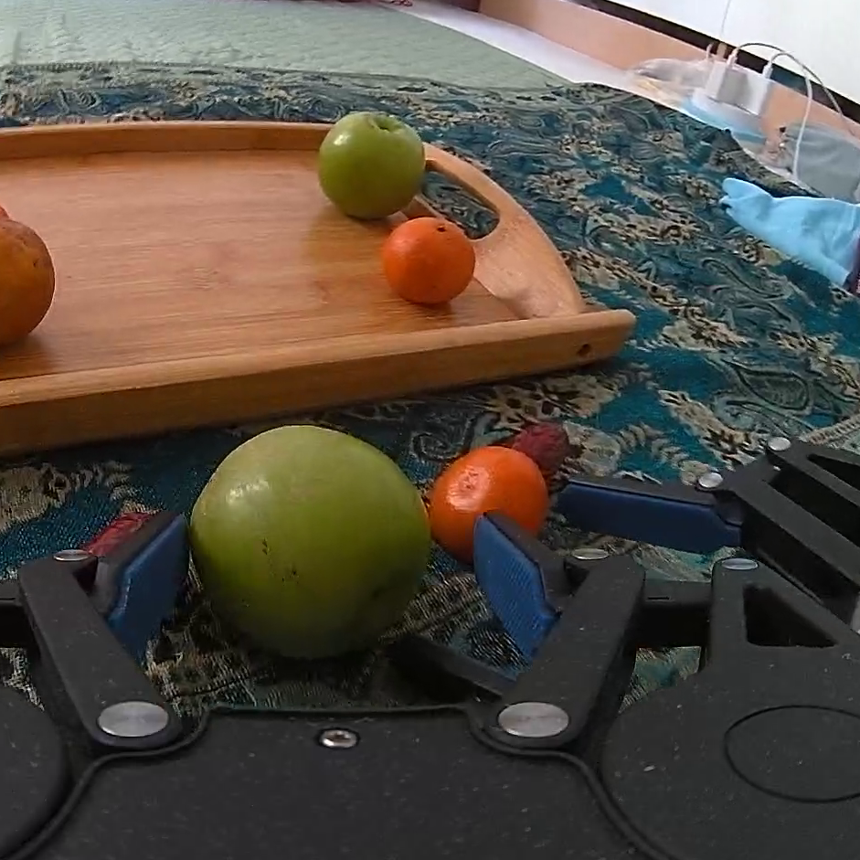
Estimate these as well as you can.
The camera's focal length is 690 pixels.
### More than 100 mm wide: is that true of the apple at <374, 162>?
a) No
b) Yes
a) No

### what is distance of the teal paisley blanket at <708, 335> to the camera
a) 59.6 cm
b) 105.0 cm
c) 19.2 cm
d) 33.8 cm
d) 33.8 cm

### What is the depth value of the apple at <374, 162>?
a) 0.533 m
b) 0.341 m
b) 0.341 m

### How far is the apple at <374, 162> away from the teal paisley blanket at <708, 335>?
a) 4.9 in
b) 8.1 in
b) 8.1 in

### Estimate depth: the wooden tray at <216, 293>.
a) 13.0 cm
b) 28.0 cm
b) 28.0 cm

